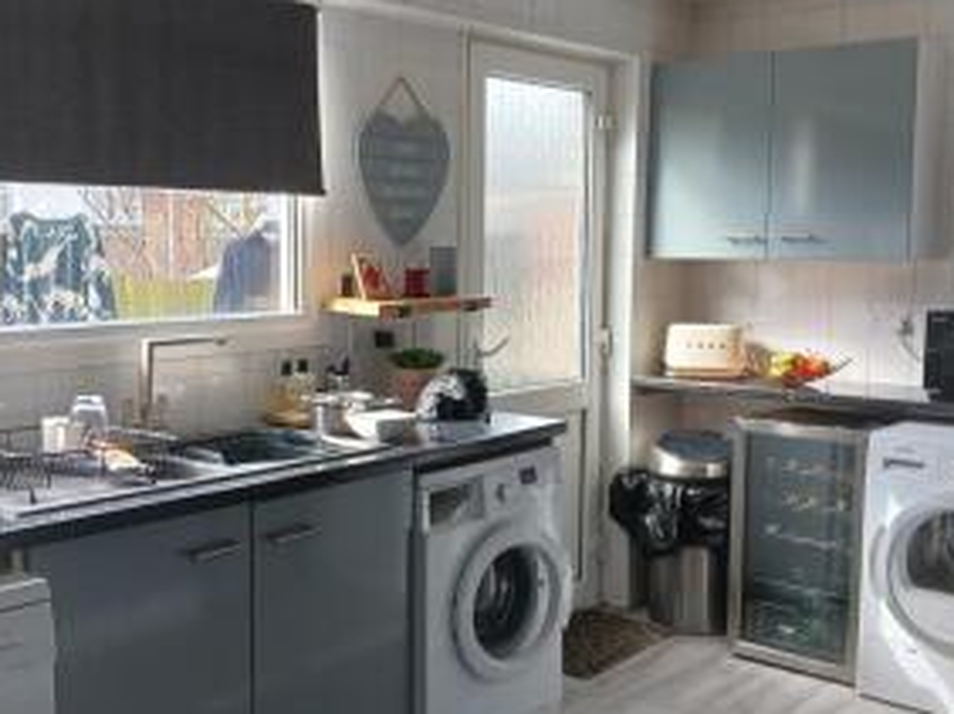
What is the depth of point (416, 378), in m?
3.19
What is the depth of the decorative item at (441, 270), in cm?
363.6
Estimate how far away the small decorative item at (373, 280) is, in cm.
319.2
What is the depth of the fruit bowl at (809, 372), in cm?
421.2
